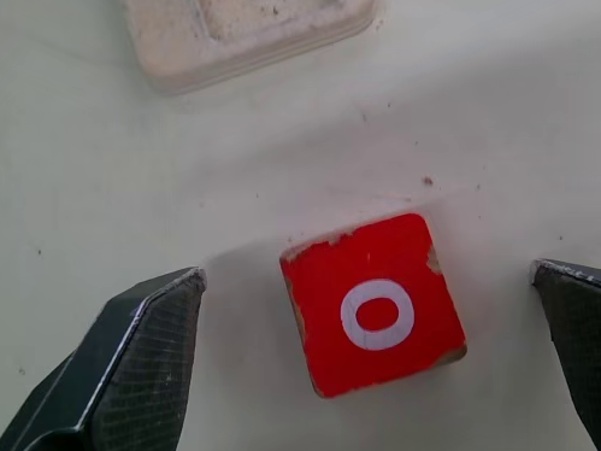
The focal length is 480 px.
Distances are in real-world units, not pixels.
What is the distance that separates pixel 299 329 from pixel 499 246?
0.159ft

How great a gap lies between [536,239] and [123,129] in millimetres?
100

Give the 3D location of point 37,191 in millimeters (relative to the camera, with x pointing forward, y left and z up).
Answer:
(118, 63, 8)

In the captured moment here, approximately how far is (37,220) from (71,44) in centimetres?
4.4

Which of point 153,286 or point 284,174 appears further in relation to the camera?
point 284,174

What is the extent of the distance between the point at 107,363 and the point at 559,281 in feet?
0.249

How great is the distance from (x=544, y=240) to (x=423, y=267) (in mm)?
31

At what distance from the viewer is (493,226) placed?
0.105m

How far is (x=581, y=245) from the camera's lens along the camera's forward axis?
0.102 meters

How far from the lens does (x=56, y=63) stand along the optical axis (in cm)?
12.1

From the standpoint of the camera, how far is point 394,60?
0.115 m

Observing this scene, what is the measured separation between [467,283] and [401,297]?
0.75 inches

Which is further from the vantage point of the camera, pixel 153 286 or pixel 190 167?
pixel 190 167

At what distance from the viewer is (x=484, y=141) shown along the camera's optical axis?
110 millimetres

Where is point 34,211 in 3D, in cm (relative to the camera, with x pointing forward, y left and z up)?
(11.7, 6.3, 0.3)

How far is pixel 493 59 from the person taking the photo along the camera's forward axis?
113 millimetres

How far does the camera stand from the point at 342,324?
93 mm

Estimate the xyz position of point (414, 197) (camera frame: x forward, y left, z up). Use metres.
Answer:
(0.109, -0.026, 0.006)

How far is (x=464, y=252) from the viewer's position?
4.10 inches

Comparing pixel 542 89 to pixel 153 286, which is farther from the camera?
pixel 542 89

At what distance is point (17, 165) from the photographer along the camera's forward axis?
0.391 ft
